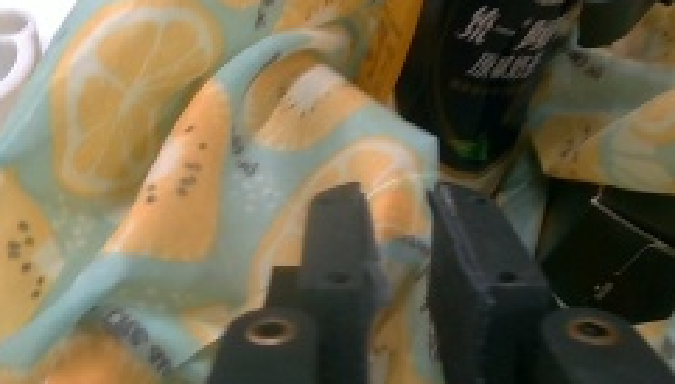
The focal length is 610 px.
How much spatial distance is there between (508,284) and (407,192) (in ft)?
0.113

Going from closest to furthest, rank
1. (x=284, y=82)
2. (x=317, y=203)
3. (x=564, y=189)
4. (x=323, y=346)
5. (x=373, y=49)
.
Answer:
(x=323, y=346) < (x=317, y=203) < (x=284, y=82) < (x=373, y=49) < (x=564, y=189)

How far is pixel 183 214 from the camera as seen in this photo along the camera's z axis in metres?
0.096

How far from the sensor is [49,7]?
0.844 ft

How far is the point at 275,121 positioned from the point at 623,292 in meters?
0.120

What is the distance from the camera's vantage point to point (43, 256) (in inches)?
4.06

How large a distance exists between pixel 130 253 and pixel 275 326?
1.27 inches

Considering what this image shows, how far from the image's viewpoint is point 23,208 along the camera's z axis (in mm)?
103

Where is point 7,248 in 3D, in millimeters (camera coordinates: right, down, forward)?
(-54, 9, 99)

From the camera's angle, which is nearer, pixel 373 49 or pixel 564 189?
pixel 373 49

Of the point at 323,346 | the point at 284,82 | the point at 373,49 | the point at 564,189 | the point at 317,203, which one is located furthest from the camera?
the point at 564,189

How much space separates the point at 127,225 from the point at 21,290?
0.022 meters

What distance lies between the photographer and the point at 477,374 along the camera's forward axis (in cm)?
7.9

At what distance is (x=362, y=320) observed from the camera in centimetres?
7.8

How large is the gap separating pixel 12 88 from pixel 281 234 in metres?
0.112

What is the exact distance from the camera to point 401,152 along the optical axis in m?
0.114

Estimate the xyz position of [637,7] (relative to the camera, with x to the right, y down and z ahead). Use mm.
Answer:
(74, -46, 150)

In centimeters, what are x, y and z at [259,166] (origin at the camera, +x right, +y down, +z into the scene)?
(-1.4, -0.4, 10.7)

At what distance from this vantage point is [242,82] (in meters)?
0.111

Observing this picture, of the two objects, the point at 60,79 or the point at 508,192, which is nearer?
the point at 60,79

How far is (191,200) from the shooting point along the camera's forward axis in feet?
0.314

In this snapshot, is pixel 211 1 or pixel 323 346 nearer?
pixel 323 346

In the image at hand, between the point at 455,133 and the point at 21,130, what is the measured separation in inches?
4.49
